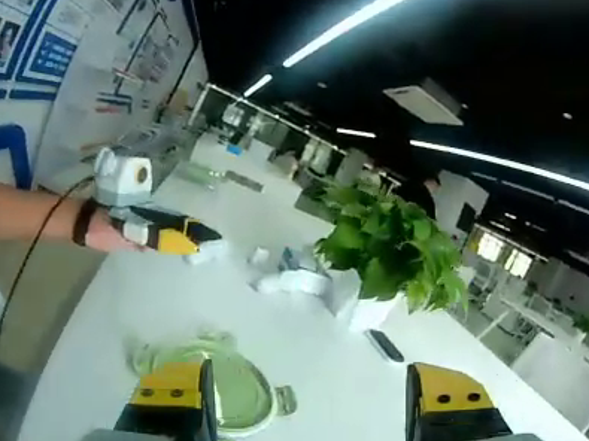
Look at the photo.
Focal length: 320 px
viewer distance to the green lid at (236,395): 0.346 m
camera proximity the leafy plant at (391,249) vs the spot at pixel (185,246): the spot at pixel (185,246)
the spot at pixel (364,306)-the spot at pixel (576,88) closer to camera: the spot at pixel (364,306)
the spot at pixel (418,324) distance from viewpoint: 0.901 m
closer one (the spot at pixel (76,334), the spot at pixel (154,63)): the spot at pixel (76,334)
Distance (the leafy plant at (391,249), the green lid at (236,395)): 0.403 m
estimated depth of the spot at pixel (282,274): 0.696 m
